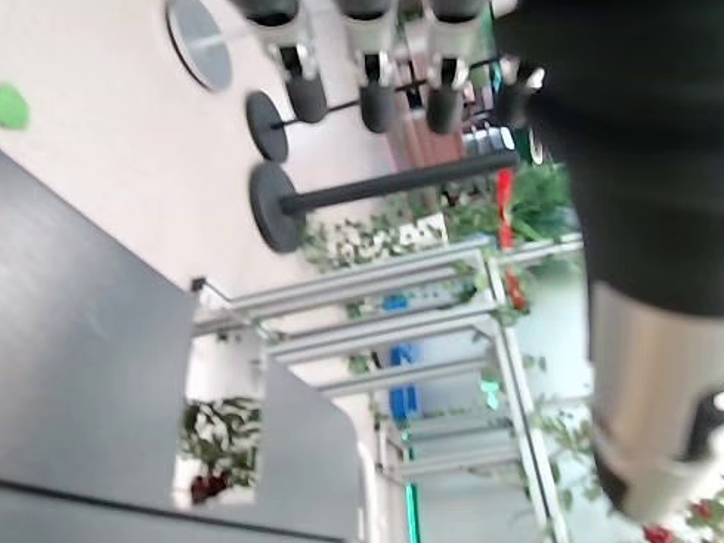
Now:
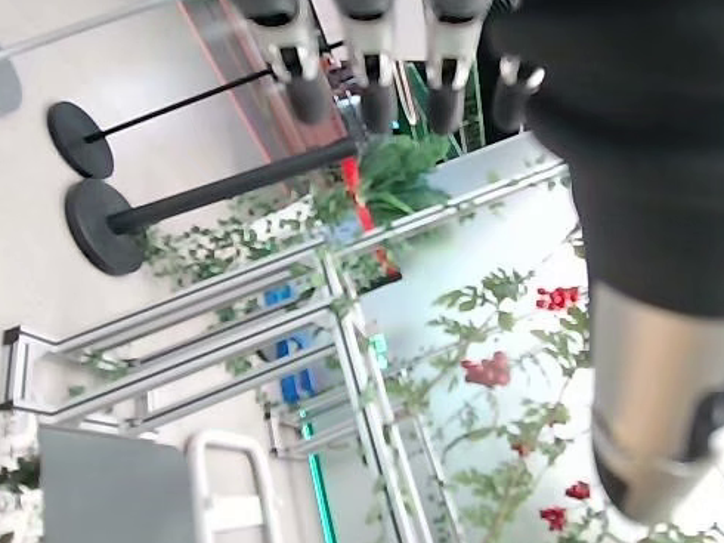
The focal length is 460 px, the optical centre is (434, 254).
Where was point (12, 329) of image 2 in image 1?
[199, 279]
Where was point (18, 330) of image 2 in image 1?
[204, 281]
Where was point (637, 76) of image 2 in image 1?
on the gripper
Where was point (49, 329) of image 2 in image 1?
[226, 286]
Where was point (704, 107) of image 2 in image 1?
on the gripper
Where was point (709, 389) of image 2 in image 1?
on the gripper
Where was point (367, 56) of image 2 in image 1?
on the gripper
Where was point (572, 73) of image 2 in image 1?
on the gripper
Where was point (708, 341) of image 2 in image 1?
on the gripper
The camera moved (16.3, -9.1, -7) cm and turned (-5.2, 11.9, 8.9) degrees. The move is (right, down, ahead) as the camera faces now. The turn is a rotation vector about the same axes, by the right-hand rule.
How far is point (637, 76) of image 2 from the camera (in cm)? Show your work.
Match in image 1: it moves with the camera, so can't triangulate
Depth by eye ≈ 6.1 cm
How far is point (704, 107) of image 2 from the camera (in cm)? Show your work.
Match in image 1: it moves with the camera, so can't triangulate
Depth by eye ≈ 5.9 cm
